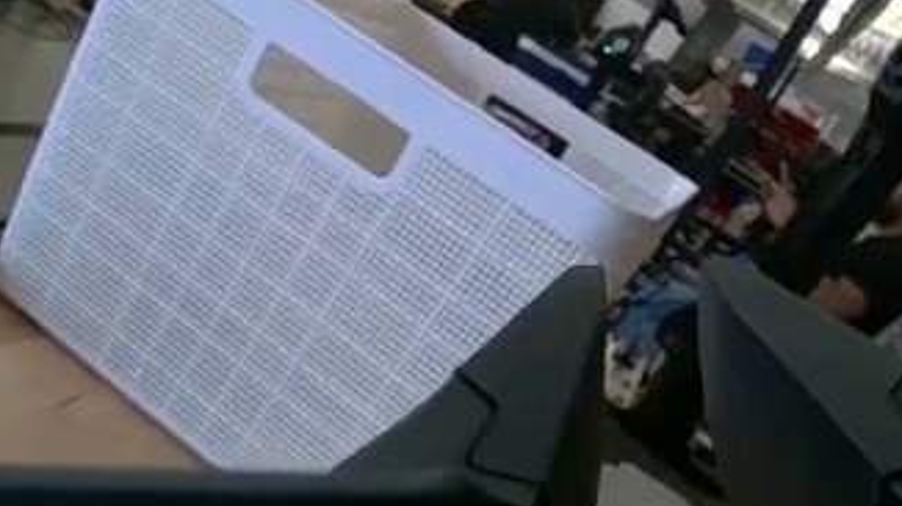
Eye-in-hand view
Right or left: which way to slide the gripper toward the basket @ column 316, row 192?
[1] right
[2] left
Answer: [2] left
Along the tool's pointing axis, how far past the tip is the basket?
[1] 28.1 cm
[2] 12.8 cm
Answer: [1] 28.1 cm
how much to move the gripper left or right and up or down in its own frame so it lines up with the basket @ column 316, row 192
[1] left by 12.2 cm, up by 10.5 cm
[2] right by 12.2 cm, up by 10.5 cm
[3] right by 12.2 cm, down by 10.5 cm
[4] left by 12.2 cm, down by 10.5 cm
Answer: [4] left by 12.2 cm, down by 10.5 cm
